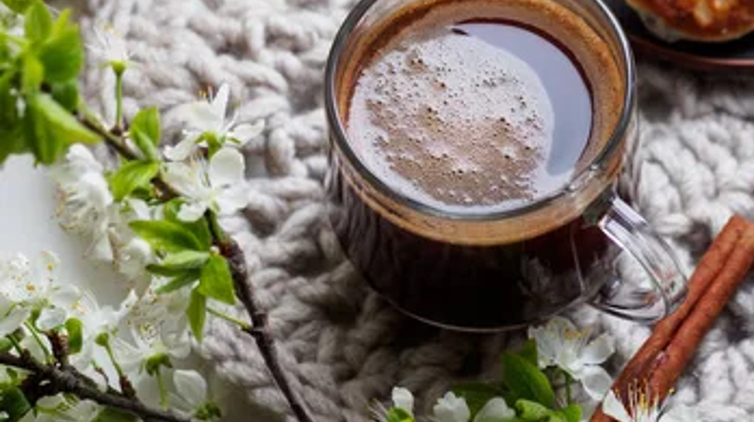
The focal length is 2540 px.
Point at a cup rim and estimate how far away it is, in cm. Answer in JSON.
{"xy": [445, 208], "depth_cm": 62.9}
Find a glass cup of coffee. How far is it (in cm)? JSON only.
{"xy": [490, 148], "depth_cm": 64.9}
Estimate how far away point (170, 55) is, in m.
0.713
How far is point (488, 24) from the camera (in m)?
0.674
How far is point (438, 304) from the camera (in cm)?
65.9
